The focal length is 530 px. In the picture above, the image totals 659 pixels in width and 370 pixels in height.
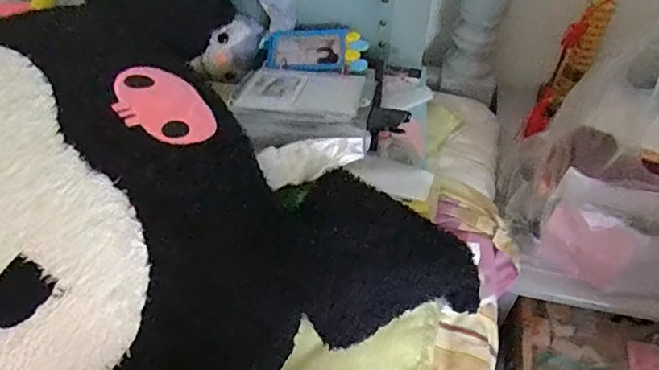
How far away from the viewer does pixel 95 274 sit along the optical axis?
1.196 ft

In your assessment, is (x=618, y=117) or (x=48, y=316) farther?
(x=618, y=117)

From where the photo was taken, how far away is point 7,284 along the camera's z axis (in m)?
0.371

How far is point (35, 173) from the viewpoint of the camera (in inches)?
15.47

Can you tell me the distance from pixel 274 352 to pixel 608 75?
1.511 ft

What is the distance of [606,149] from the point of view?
553 mm

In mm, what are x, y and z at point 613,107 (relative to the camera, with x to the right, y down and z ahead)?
(301, -82, 564)

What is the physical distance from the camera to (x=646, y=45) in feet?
1.760

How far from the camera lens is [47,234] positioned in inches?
14.73

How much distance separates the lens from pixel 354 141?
0.574m

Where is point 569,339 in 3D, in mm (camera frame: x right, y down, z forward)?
(354, 229, 787)

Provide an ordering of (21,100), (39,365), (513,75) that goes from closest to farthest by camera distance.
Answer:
(39,365)
(21,100)
(513,75)

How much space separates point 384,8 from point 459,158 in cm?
25.0

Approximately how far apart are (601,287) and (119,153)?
57.9cm

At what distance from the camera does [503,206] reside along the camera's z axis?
0.707 metres

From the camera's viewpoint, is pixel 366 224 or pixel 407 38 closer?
pixel 366 224

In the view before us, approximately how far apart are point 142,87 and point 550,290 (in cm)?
55.9

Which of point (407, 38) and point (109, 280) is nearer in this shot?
point (109, 280)

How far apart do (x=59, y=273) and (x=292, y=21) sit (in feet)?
1.615

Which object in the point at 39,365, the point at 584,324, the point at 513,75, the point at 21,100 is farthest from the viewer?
the point at 513,75

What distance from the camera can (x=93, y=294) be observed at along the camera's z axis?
36.1 centimetres

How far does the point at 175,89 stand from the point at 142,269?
0.579 feet

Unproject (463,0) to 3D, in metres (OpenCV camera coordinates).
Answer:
(0.193, -0.266, 0.765)
